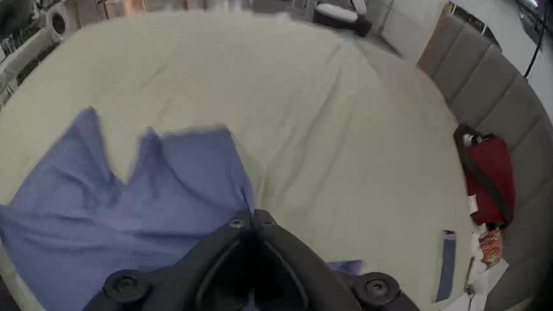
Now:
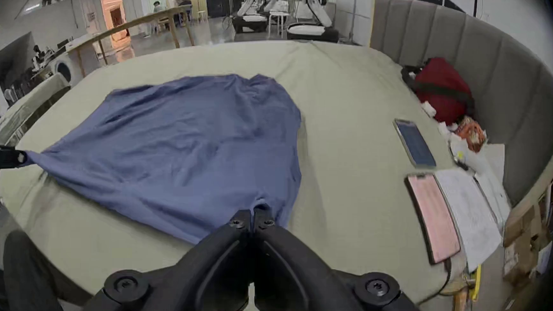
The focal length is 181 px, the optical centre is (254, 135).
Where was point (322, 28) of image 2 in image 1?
[354, 14]
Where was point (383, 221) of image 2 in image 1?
out of view
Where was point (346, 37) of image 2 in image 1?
[375, 30]
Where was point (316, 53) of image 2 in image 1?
[365, 63]
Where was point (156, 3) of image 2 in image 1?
out of view
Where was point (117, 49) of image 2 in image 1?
out of view
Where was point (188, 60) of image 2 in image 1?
[185, 36]
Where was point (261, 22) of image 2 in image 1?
out of view
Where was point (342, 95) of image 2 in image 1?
[401, 178]
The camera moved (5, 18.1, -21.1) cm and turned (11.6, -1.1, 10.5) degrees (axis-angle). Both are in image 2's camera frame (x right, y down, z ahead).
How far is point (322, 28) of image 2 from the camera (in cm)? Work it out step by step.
In image 1: (354, 14)
Lens distortion: too large to triangulate
Estimated depth ~ 201.8 cm
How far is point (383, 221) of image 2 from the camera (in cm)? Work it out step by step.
In image 1: out of view, so can't triangulate
Estimated depth ~ 19.4 cm
